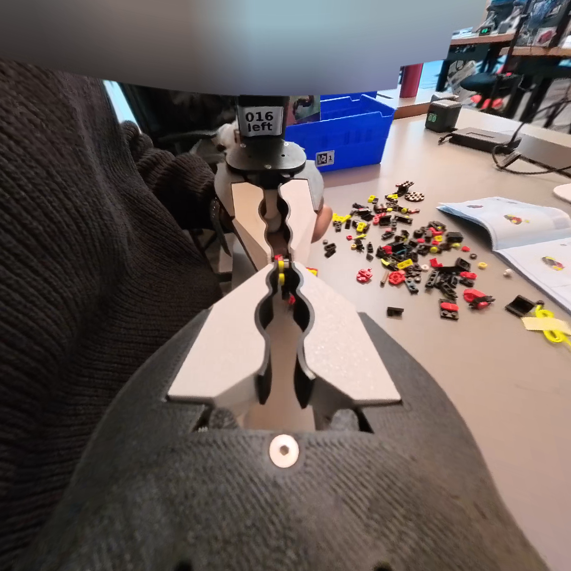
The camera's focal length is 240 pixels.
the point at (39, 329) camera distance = 0.114 meters
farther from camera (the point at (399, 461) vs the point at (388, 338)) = the point at (388, 338)
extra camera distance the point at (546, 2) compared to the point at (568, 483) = 1.250 meters
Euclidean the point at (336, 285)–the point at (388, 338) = 0.219 meters
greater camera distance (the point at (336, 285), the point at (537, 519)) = the point at (336, 285)
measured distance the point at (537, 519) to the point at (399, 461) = 0.190 meters
